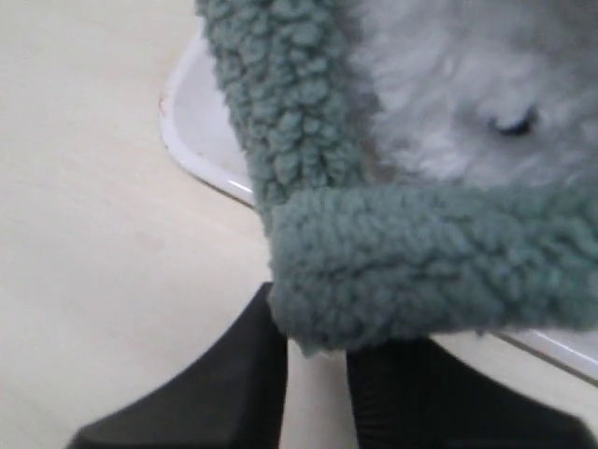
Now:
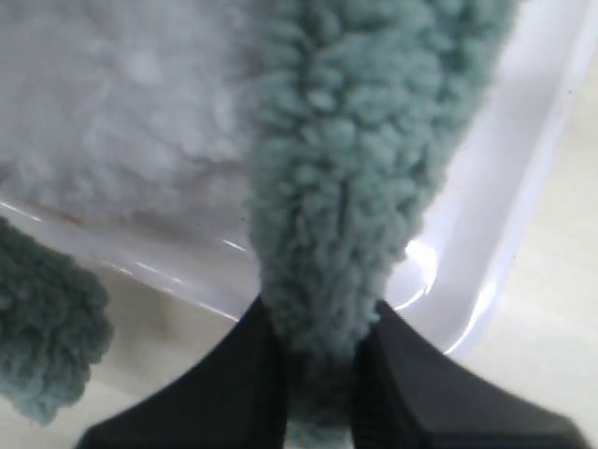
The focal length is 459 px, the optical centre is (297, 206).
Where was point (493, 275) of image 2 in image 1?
out of view
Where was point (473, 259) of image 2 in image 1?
out of view
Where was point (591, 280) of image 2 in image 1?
out of view
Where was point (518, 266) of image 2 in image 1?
out of view
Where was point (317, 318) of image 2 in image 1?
moved
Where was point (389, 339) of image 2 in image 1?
on the gripper
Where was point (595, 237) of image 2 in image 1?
out of view
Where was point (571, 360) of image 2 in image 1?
out of view
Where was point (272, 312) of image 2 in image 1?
on the gripper
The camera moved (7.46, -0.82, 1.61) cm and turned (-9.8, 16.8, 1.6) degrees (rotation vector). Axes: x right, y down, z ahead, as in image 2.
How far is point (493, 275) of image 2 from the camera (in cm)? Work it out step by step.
Match in image 1: out of view, so can't triangulate
Depth ≈ 15.4 cm
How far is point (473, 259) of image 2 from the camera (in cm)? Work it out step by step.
Match in image 1: out of view, so can't triangulate
Depth ≈ 15.4 cm
